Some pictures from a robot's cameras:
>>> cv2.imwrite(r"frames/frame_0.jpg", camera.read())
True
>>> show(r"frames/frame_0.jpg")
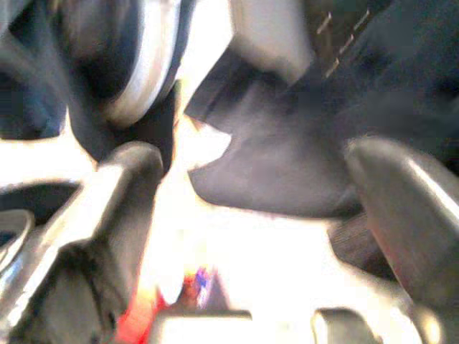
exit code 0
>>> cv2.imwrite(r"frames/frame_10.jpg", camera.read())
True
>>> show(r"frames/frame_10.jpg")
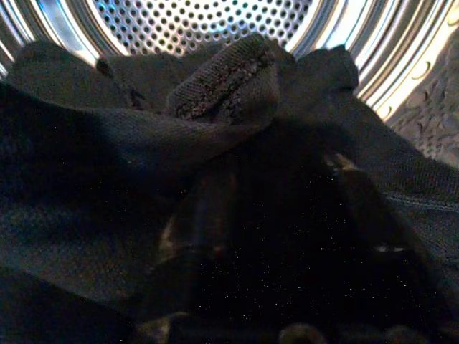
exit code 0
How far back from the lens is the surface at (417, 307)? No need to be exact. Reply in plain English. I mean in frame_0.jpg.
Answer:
Measured from the camera, the surface at (417, 307) is 7 cm away.
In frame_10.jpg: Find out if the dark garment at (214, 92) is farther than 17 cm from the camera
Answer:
No
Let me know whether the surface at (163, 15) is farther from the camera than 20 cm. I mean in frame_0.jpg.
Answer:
Yes
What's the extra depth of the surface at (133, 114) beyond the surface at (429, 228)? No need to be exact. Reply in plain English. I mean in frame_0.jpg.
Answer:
The surface at (133, 114) sits deeper in the scene than the surface at (429, 228), by 32 cm.
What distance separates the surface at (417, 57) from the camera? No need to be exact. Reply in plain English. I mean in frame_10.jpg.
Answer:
In camera coordinates, the surface at (417, 57) has a depth of 37 cm.
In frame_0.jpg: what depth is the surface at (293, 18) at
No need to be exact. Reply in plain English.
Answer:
The photo places the surface at (293, 18) at a depth of 29 cm.
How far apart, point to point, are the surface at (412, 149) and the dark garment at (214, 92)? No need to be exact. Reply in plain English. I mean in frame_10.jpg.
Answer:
The straight-line distance between the surface at (412, 149) and the dark garment at (214, 92) is 7 cm.
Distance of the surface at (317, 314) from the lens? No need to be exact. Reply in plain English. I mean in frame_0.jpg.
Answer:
Seen from the camera, the surface at (317, 314) lies at a depth of 6 cm.
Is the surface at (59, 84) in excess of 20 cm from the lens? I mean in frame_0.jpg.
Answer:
Yes
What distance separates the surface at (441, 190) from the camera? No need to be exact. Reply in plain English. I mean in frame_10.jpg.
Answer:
The camera sees the surface at (441, 190) at a depth of 9 cm.
